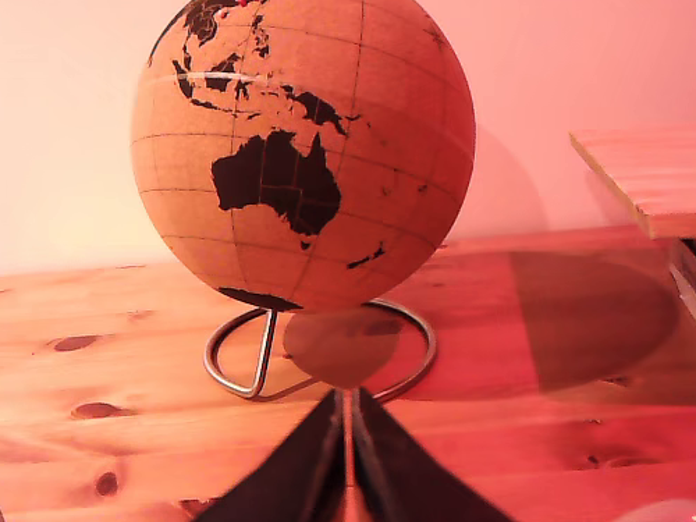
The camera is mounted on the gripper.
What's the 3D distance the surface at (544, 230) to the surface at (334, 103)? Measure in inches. 19.0 inches
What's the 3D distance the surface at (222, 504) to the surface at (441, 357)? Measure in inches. 16.0 inches
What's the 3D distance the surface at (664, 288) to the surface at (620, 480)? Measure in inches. 9.7 inches
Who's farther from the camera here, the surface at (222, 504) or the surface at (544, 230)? the surface at (544, 230)
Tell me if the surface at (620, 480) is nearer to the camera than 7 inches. no
